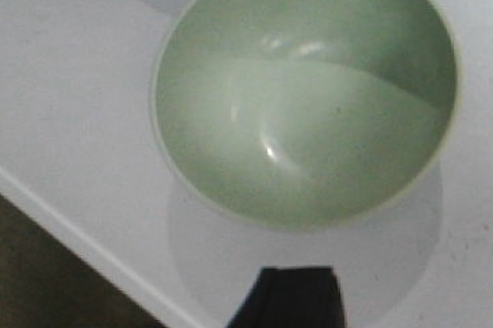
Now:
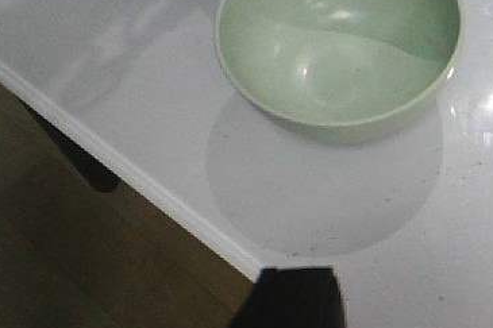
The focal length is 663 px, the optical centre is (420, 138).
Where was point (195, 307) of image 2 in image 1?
hidden
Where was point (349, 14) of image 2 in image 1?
[319, 45]
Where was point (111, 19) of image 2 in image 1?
[40, 52]
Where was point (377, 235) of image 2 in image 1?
[368, 327]
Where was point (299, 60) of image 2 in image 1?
[265, 105]
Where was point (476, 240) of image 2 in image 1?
out of view
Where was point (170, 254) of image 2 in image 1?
hidden
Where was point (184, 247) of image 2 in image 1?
hidden
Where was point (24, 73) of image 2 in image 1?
out of view
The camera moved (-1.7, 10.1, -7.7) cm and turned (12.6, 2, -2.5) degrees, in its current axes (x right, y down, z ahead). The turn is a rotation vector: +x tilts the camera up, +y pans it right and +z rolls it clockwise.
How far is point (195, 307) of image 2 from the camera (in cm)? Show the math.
Same point in image 1: hidden, so can't triangulate
Depth by eye ≈ 110.8 cm
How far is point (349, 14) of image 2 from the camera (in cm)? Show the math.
Same point in image 1: (319, 45)
Lens distortion: small
Without the rotation = (319, 45) rotated by (-12.6, -2, 2.5) degrees = (297, 187)
Shift in y = 187 - 14 = 173 px
Pixels from centre = 187 - 138 = 49 px
Depth = (focal length · move down - pixels from centre · move ahead) / shift = (663 · 10.1 - 49 · (-7.7)) / 173 = (6696.3 - (-377.3)) / 173 = 7073.6 / 173 = 40.9 cm
